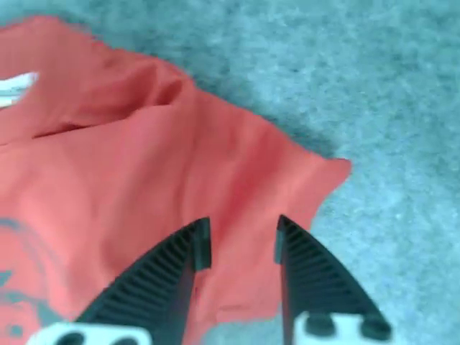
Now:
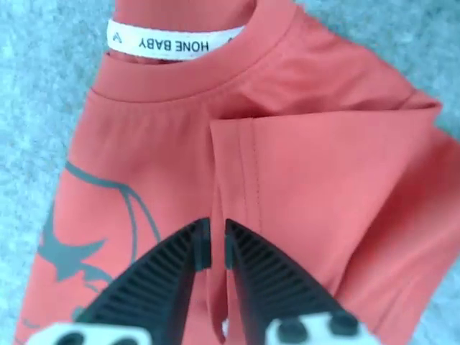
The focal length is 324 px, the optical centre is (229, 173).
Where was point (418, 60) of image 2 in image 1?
[233, 58]
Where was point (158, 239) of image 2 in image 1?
[54, 258]
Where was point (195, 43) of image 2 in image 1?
[14, 88]
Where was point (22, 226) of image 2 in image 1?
out of view
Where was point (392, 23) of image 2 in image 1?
[202, 27]
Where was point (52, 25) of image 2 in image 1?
out of view
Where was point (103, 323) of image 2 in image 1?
on the gripper
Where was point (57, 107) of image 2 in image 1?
out of view
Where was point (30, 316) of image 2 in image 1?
out of view
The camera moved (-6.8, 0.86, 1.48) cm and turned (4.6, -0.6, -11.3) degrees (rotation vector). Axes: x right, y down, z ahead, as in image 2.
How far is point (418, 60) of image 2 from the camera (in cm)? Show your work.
Match in image 1: (233, 58)
Lens distortion: small
Without the rotation = (233, 58) rotated by (-4.6, 0.6, 11.3) degrees = (256, 90)
Disparity in x = 256 - 418 = -162 px
Pixels from centre = 256 - 229 = 27 px
Depth = (focal length * move right - pixels from centre * move ahead) / disparity = (324 * (-6.8) - 27 * 1.48) / (-162) = (-2203.2 - 39.96) / (-162) = -2243.16 / (-162) = 13.8 cm
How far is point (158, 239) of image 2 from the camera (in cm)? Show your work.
Match in image 1: (54, 258)
Lens distortion: small
Without the rotation = (54, 258) rotated by (-4.6, 0.6, 11.3) degrees = (39, 249)
Disparity in x = 39 - 158 = -119 px
Pixels from centre = 39 - 229 = -190 px
Depth = (focal length * move right - pixels from centre * move ahead) / disparity = (324 * (-6.8) - (-190) * 1.48) / (-119) = (-2203.2 - (-281.2)) / (-119) = -1922 / (-119) = 16.2 cm
